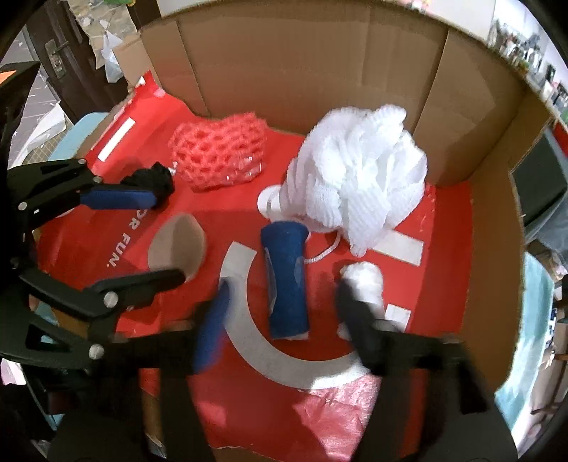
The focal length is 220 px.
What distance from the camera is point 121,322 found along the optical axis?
13.1cm

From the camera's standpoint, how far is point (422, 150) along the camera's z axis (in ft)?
0.47

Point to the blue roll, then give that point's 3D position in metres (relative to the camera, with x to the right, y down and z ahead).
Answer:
[287, 279], at (0.003, 0.031, 0.126)

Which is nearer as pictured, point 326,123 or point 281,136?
point 326,123

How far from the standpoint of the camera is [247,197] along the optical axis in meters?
0.17

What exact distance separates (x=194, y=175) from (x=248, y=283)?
0.276 ft

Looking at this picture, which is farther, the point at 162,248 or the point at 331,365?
the point at 162,248

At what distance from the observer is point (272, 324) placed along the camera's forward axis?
0.12 metres

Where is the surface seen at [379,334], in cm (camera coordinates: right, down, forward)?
(3.8, 4.2, 7.2)

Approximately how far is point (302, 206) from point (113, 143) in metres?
0.22

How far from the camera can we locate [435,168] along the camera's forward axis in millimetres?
150

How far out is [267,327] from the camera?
0.13 m

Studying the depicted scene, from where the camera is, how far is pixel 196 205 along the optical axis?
173 millimetres

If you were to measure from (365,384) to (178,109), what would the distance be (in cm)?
31.5

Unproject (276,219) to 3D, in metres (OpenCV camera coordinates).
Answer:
(-0.004, -0.005, 0.160)

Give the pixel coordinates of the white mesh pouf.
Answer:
(359, 174)

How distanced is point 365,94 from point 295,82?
0.183 ft

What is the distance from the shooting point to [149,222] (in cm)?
17.1

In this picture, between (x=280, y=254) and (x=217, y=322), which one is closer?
(x=217, y=322)
